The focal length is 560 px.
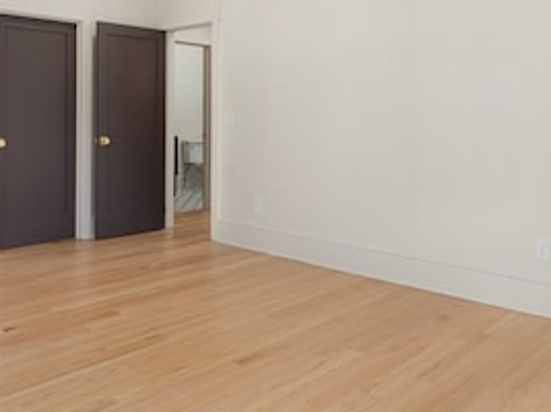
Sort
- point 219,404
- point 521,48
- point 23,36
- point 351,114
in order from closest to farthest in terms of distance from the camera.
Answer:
point 219,404
point 521,48
point 351,114
point 23,36

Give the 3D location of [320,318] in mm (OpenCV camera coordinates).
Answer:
(280, 647, 3483)

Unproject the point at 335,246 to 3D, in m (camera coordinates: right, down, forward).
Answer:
(0.49, 0.29, 4.58)

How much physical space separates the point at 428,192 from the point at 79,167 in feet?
11.7

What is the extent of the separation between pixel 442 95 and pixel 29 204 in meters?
3.95

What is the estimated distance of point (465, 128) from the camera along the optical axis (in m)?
3.67

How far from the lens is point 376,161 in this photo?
4222 millimetres

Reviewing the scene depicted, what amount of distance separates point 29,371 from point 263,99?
9.96 feet

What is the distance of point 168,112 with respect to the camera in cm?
606

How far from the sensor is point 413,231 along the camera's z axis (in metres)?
4.04

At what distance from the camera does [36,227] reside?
550 cm

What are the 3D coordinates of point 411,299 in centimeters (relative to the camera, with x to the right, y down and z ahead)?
(91, 59, 380)

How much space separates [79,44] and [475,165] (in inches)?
159

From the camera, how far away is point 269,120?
5033 millimetres

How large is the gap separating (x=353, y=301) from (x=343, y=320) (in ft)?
1.17

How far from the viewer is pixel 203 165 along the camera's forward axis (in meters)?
7.99

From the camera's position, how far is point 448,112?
12.2 ft

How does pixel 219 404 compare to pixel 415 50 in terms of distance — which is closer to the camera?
pixel 219 404

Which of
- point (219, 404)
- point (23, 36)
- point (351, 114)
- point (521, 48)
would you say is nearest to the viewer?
point (219, 404)

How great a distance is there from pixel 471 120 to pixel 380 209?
988 millimetres

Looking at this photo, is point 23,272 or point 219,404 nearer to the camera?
point 219,404

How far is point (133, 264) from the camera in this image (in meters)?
4.74
